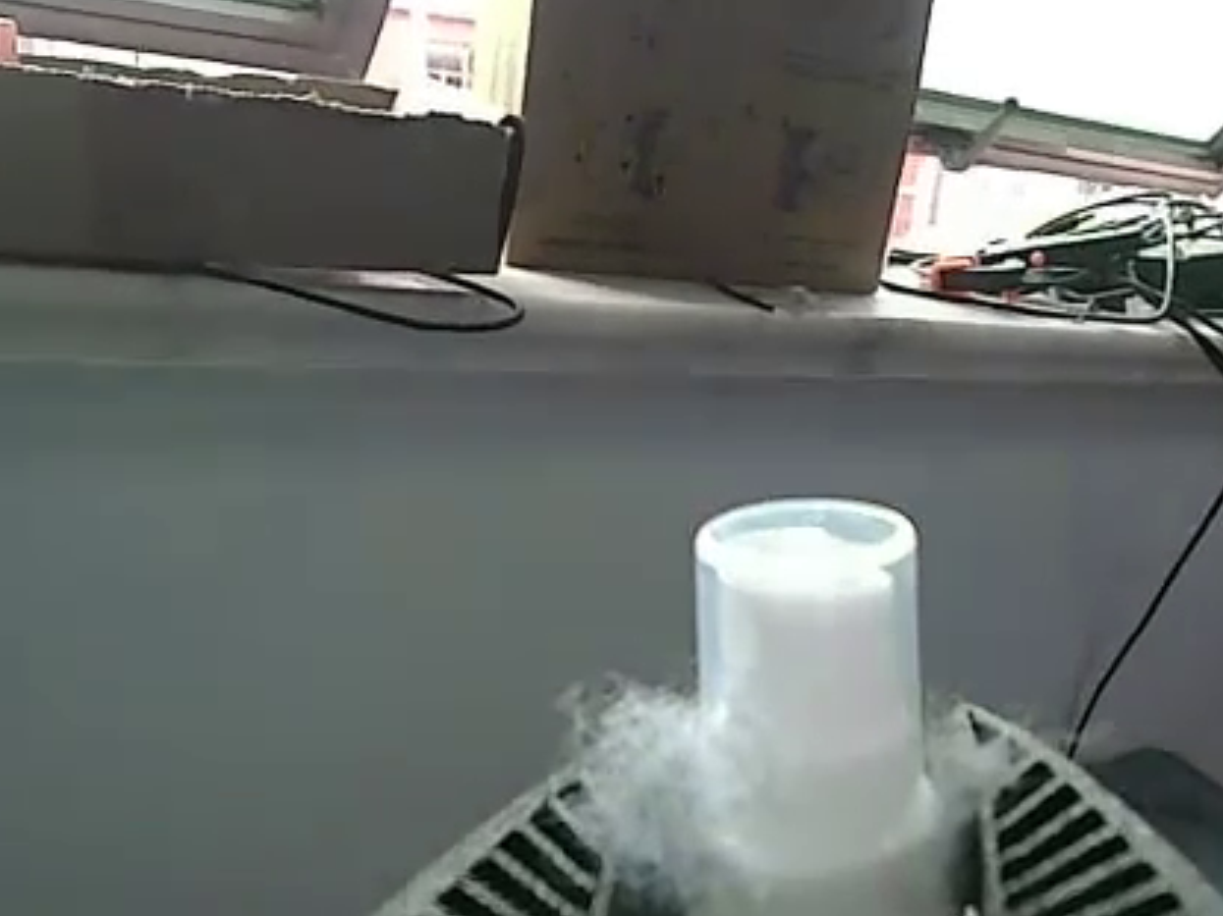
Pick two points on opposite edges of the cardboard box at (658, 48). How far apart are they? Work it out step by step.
Actual size ~ 19.2 cm
Opposite edges: (481, 34), (918, 69)
Size in the image = sqrt((918 - 481)**2 + (69 - 34)**2) = 438 px
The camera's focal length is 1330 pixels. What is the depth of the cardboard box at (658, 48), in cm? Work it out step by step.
Distance from the camera = focal length * actual size / size in the image = 1330 * 19.2 / 438 = 58.3 cm
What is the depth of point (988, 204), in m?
1.364
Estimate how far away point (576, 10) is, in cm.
51.3
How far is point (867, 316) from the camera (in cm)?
56.7
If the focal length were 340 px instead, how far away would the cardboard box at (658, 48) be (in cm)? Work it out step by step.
Distance from the camera = focal length * actual size / size in the image = 340 * 19.2 / 438 = 14.9 cm
